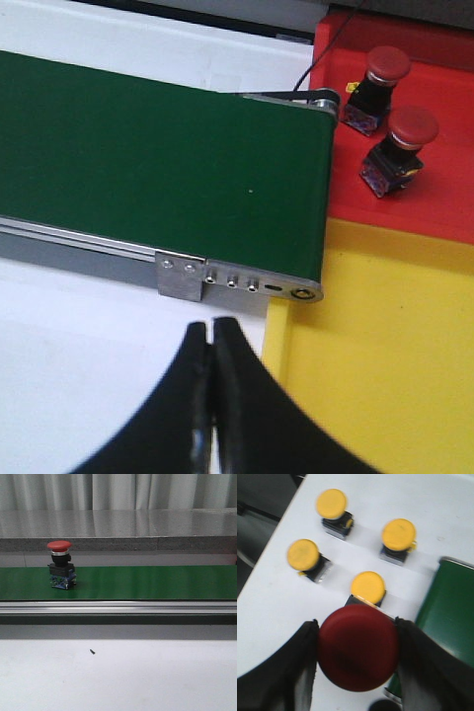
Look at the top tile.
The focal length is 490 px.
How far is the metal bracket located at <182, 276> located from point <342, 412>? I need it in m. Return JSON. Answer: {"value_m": 0.145}
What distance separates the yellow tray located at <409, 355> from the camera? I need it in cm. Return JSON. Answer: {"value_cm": 37.2}
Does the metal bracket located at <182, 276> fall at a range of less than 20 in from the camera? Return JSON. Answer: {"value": true}
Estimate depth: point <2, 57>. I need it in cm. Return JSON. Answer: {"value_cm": 38.5}
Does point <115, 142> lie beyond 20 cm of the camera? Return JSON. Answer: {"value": true}
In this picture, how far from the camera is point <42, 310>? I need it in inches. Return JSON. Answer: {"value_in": 14.2}
